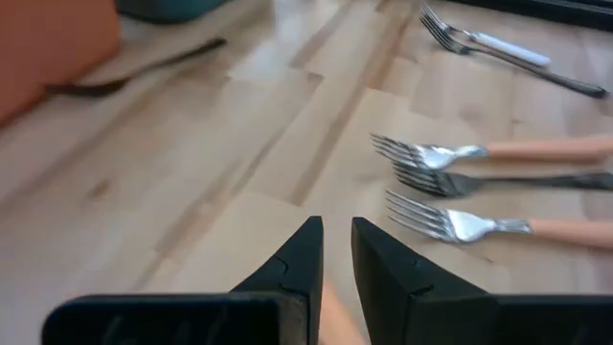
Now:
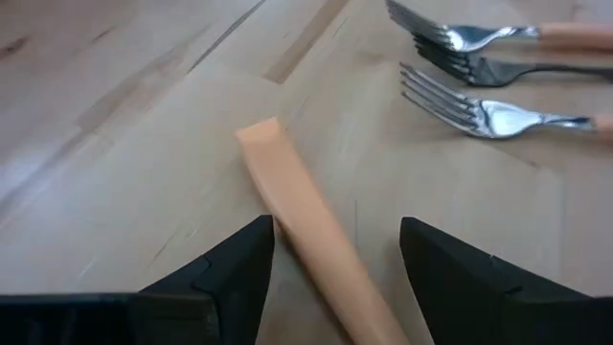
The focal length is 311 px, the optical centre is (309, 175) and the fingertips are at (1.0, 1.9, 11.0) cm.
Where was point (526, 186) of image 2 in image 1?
[486, 280]
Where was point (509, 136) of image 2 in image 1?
[470, 240]
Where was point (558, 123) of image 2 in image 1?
[508, 227]
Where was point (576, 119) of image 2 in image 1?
[518, 225]
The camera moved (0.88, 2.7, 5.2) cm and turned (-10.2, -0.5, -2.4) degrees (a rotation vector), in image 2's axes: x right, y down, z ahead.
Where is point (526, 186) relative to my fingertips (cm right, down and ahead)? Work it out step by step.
Same point in image 1: (486, 280)
Lens distortion: small
Corrected for the turn = (486, 280) rotated by (10.2, 0.5, 2.4) degrees = (478, 229)
Parallax in x = 478 - 526 = -48 px
Pixels from centre = 478 - 309 = 169 px
Depth = (focal length * move right - pixels from centre * move ahead) / parallax = (311 * 0.88 - 169 * 5.2) / (-48) = (273.68 - 878.8) / (-48) = -605.12 / (-48) = 12.6 cm
Right of the camera = (x - centre x) * depth / focal length = (526 - 309) * 12.6 / 311 = 8.8 cm
Down from the camera = (y - centre y) * depth / focal length = (186 - 175) * 12.6 / 311 = 0.4 cm
Offset = (right, down, depth) - fingertips = (8.8, 0.4, 12.6) - (1.0, 1.9, 11.0) = (7.8, -1.5, 1.6) cm
Would the fingertips close on that exact spot? no
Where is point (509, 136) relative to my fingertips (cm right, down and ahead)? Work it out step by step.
Same point in image 1: (470, 240)
Lens distortion: small
Corrected for the turn = (470, 240) rotated by (10.2, 0.5, 2.4) degrees = (468, 190)
Parallax in y = 190 - 136 = 54 px
Pixels from centre = 190 - 175 = 15 px
Depth = (focal length * move down - pixels from centre * move ahead) / parallax = (311 * 2.7 - 15 * 5.2) / 54 = (839.7 - 78) / 54 = 761.7 / 54 = 14.1 cm
Right of the camera = (x - centre x) * depth / focal length = (509 - 309) * 14.1 / 311 = 9.1 cm
Down from the camera = (y - centre y) * depth / focal length = (136 - 175) * 14.1 / 311 = -1.8 cm
Offset = (right, down, depth) - fingertips = (9.1, -1.8, 14.1) - (1.0, 1.9, 11.0) = (8.1, -3.7, 3.1) cm
Would the fingertips close on that exact spot? no
